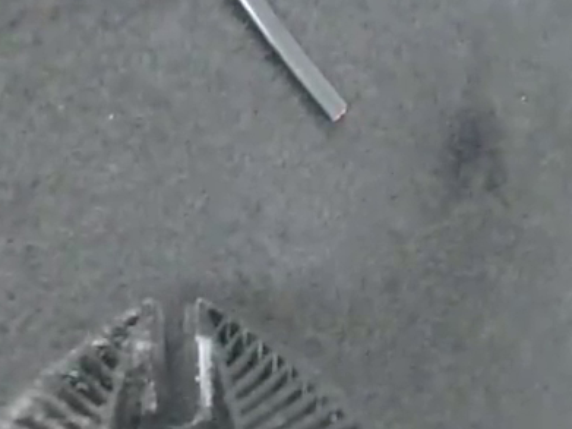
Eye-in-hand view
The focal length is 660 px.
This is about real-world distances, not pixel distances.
- How much is the distance from point [384, 186] to point [288, 366]?
- about 5.2 cm
- Under 20 cm from the camera, point [75, 400]?
- yes
- Estimate the camera's range to point [82, 289].
- about 13.0 cm
